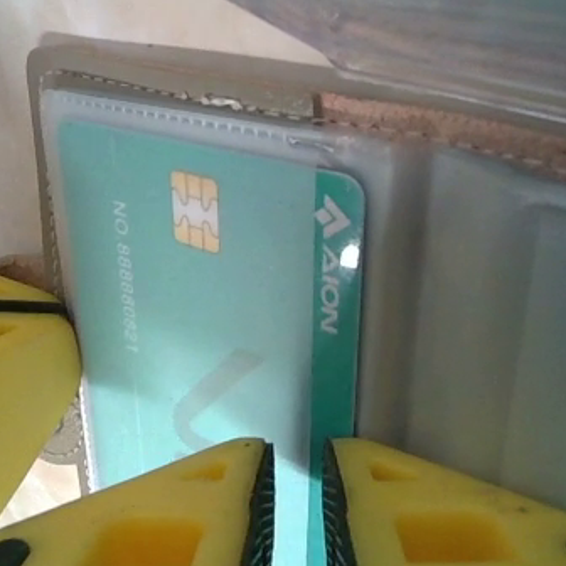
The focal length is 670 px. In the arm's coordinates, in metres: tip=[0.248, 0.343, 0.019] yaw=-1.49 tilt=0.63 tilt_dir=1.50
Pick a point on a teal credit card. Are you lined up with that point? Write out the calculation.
Teal credit card: pixel (213, 258)
Spot straight below the gripper: (304, 466)
Error right in the picture: about -0.016 m
Error up in the picture: about 0.028 m
Picture right, in the arm's axes = (cos(yaw), sin(yaw)) = (cos(-1.49), sin(-1.49)) = (0.081, -0.997)
Picture up, in the arm's axes = (-sin(yaw), cos(yaw)) = (0.997, 0.081)
Move = error right * picture right + error up * picture up = -0.016 * (0.081, -0.997) + 0.028 * (0.997, 0.081) = (0.027, 0.018) m
New position = tip + move = (0.248, 0.343) + (0.027, 0.018) = (0.275, 0.361) m
Distance to move = sqrt(0.027^2 + 0.018^2) = 0.032 m
Lined up (within 0.02 m)? 0.032 >= 0.02, so no
